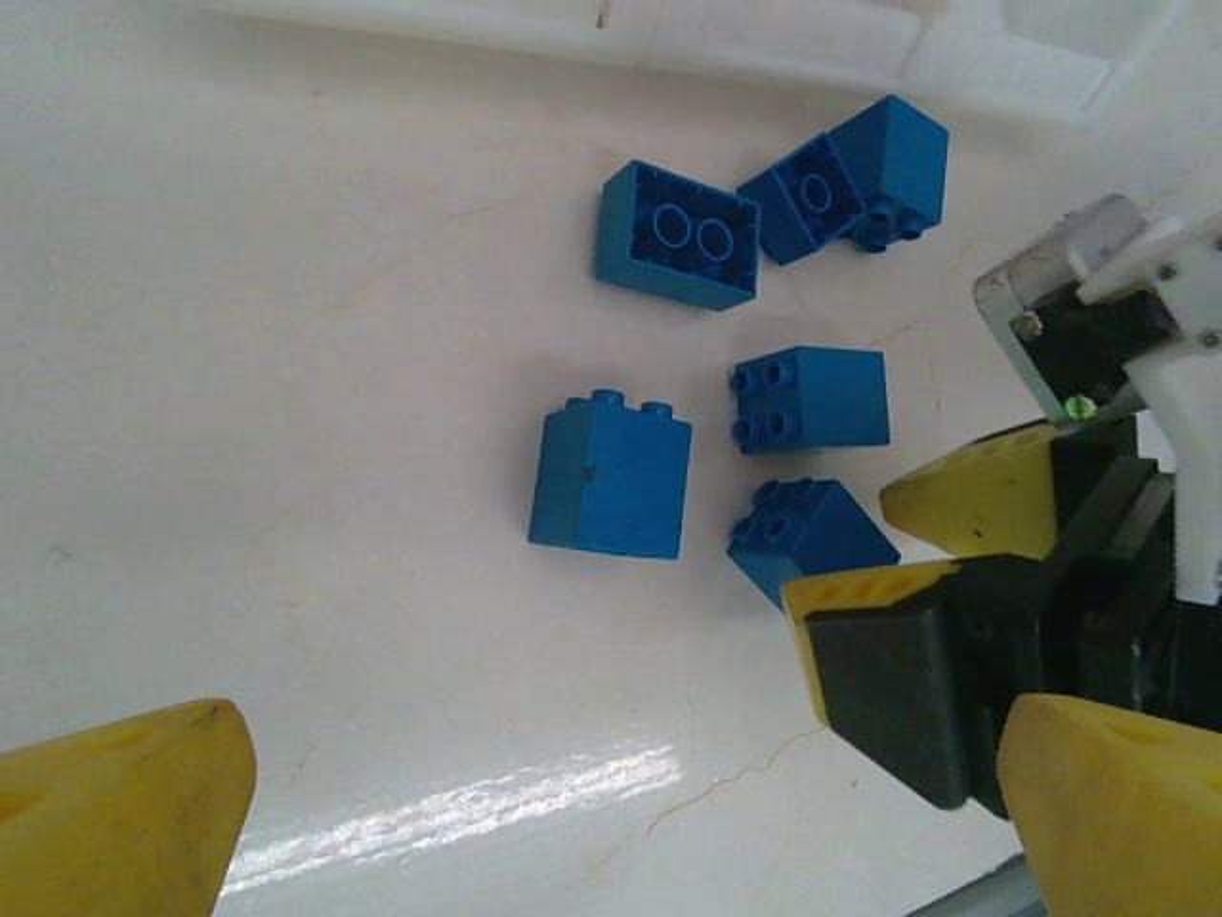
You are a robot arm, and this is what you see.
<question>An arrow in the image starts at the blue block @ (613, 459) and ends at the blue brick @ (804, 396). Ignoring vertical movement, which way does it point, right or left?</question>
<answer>right</answer>
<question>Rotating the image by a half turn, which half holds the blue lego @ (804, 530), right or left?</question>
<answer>left</answer>
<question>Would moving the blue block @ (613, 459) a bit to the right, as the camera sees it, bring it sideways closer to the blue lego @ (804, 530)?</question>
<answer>yes</answer>
